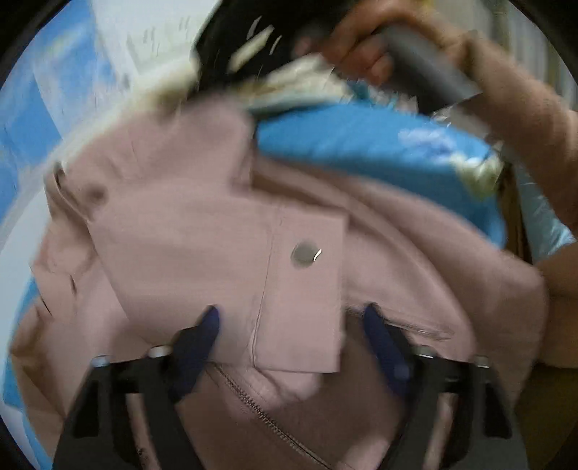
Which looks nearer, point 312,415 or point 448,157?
point 312,415

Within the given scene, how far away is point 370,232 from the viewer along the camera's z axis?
0.565 ft

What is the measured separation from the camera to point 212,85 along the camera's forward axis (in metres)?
0.161

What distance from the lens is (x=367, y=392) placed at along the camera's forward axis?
4.38 inches

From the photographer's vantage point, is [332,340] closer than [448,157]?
Yes

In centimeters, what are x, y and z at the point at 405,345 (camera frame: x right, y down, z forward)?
(4.6, 3.8, 7.3)

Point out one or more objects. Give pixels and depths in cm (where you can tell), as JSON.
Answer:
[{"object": "metal snap", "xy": [304, 255], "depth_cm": 16.3}, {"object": "pink jacket", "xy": [202, 231]}]

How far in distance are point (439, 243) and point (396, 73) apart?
0.134 m

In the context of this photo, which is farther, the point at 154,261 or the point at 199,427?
the point at 154,261

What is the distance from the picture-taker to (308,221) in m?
0.177

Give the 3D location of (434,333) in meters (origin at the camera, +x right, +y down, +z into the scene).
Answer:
(0.101, 0.060, 0.122)

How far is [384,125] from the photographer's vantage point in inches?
11.79

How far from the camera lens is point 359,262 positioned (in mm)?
163

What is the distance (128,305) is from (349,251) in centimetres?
17.9

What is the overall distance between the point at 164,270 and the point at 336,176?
0.176 meters

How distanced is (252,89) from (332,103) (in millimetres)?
181

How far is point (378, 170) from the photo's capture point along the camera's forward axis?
238 millimetres

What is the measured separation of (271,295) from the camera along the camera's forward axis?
0.148m
